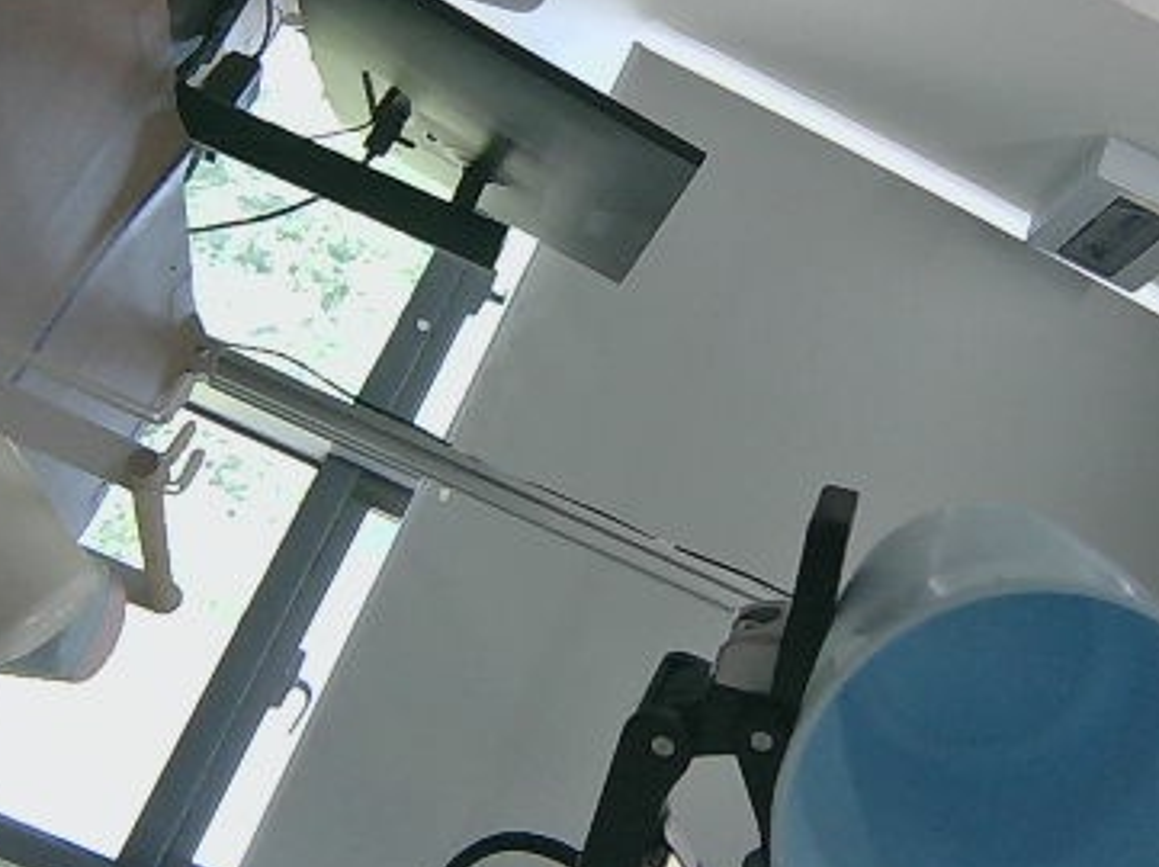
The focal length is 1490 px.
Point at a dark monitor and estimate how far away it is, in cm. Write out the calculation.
Pixel: (550, 155)
Edge pixels: (304, 13), (658, 221)
Size in pixels = √((658 − 304)² + (221 − 13)²) = 411 px
Physical size ≈ 31.0 cm
Depth = focal length × physical size ÷ size in pixels = 1490 × 31.0 ÷ 411 = 112.4 cm
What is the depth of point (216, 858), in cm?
250.9
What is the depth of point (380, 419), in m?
1.41
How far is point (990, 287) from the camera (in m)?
2.92
